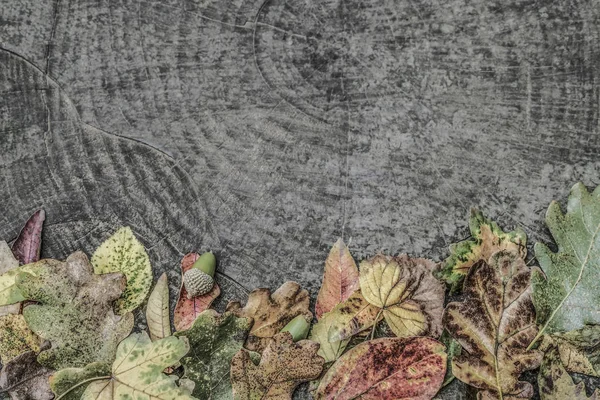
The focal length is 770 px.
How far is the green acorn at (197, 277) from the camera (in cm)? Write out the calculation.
Endpoints: (203, 253), (203, 295)
True span: about 2.8 cm
Apparent span = 295 - 253 = 42 px
Distance from the camera = focal length * true span / apparent span = 770 * 2.8 / 42 = 51.3 cm
